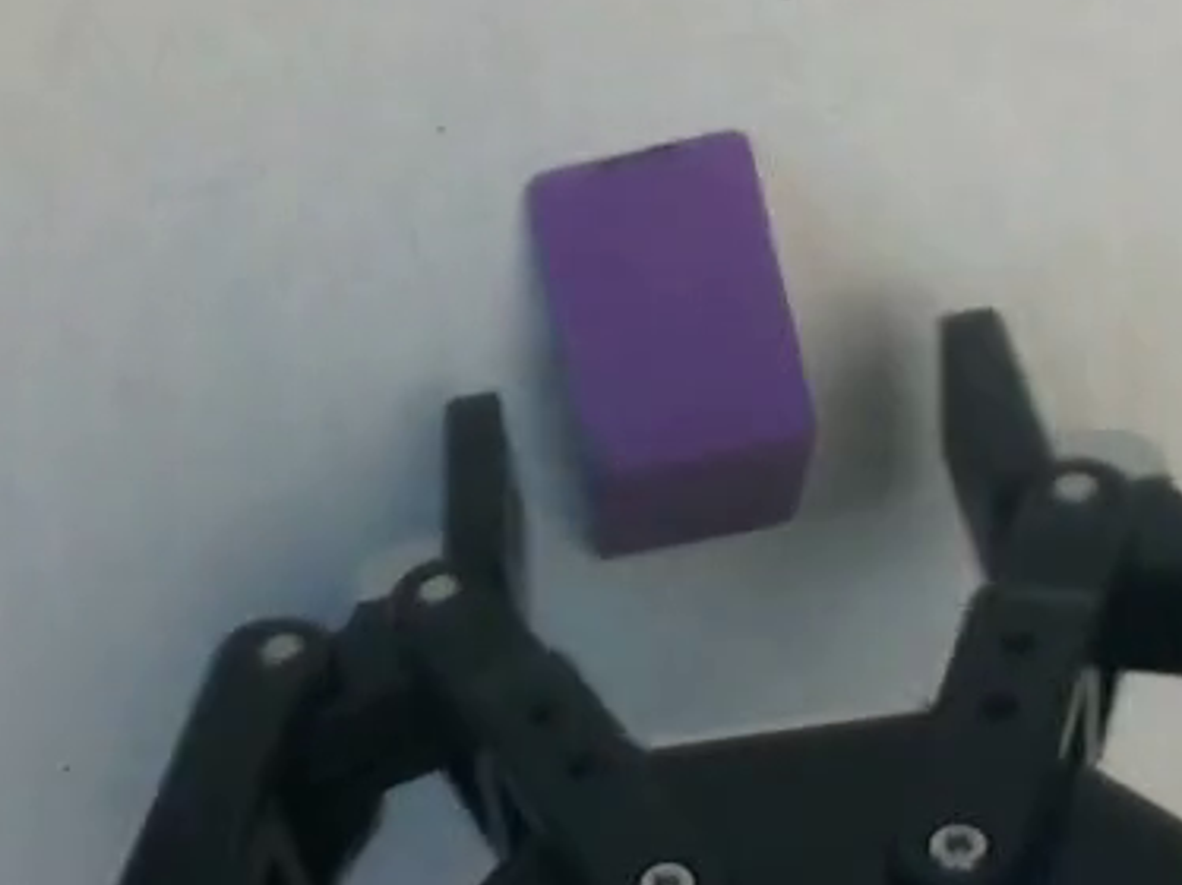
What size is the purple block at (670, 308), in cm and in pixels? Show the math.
True size ≈ 5.2 cm
Edge pixels: (641, 154), (714, 533)
Apparent size = √((714 − 641)² + (533 − 154)²) = 386 px
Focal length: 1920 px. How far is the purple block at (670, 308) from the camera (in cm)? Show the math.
Distance = focal length × true size ÷ apparent size = 1920 × 5.2 ÷ 386 = 25.9 cm
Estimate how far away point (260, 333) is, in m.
0.260
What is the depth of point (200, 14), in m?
0.236
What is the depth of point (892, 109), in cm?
24.8
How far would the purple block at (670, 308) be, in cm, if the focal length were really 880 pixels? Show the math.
Distance = focal length × true size ÷ apparent size = 880 × 5.2 ÷ 386 = 11.9 cm
